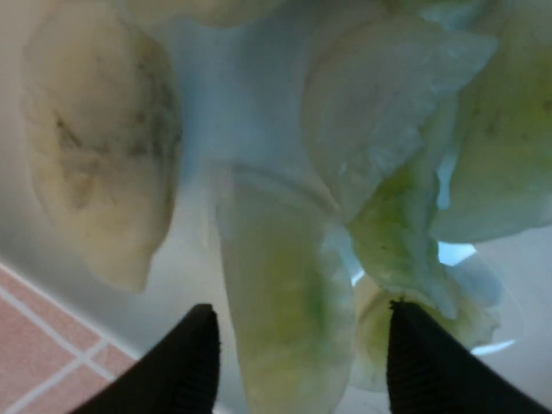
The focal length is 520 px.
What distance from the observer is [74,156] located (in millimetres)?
110

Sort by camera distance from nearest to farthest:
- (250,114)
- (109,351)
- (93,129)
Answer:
1. (93,129)
2. (250,114)
3. (109,351)

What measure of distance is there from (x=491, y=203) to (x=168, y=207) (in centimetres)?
7.3

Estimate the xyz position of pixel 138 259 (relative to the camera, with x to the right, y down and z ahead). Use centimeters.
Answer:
(-3.1, 1.2, 12.0)

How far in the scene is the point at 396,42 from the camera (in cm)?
10.7

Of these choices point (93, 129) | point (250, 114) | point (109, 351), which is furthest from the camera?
point (109, 351)

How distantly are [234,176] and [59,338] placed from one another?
75 mm

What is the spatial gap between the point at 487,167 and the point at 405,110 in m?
0.024

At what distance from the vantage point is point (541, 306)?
162 millimetres

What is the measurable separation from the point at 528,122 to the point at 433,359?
5.8 centimetres

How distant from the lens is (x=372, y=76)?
109 mm

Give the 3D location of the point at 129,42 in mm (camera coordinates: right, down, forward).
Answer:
(-26, -30, 96)

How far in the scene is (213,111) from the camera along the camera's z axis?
0.126 meters

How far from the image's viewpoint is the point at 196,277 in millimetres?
144

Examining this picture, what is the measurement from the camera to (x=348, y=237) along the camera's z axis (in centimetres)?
13.3

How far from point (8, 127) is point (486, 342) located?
0.142 metres

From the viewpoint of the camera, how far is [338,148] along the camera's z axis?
4.57 inches

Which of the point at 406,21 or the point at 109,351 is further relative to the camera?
the point at 109,351

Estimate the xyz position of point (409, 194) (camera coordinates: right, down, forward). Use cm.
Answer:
(3.1, -0.3, 11.8)

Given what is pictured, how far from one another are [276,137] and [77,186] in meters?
0.047

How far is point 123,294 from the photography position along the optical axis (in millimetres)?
138

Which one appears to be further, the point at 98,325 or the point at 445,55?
the point at 98,325

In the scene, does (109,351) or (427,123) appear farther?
(109,351)
